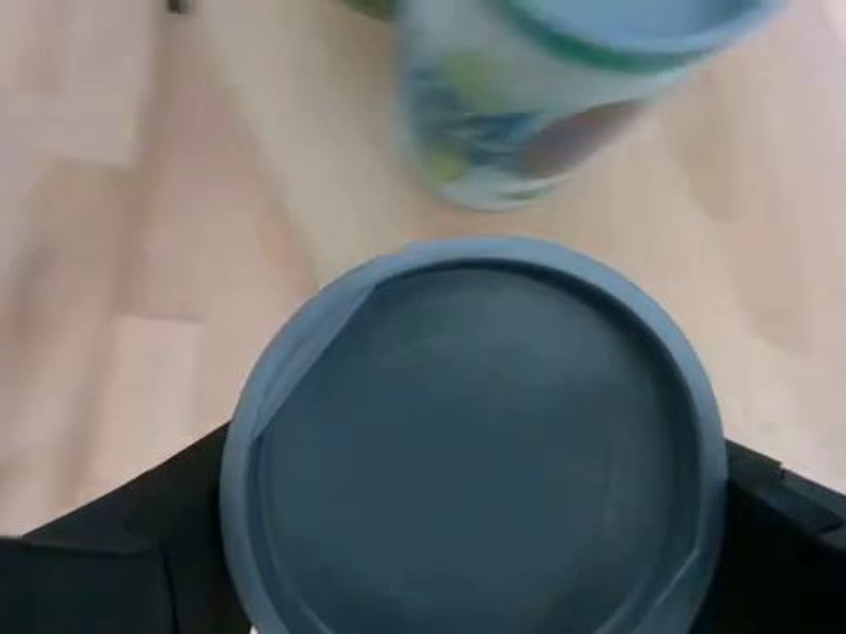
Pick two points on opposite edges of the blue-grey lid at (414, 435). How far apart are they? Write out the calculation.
Real size ~ 6.5 cm
Opposite edges: (230, 435), (721, 435)
Size in the image = 721 - 230 = 491 px
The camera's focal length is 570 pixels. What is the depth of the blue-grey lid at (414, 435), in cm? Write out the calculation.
Distance from the camera = focal length * real size / size in the image = 570 * 6.5 / 491 = 7.5 cm
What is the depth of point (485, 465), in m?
0.079
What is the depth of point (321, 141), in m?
0.320
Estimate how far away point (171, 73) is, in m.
0.313
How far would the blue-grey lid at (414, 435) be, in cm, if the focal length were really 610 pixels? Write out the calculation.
Distance from the camera = focal length * real size / size in the image = 610 * 6.5 / 491 = 8.1 cm
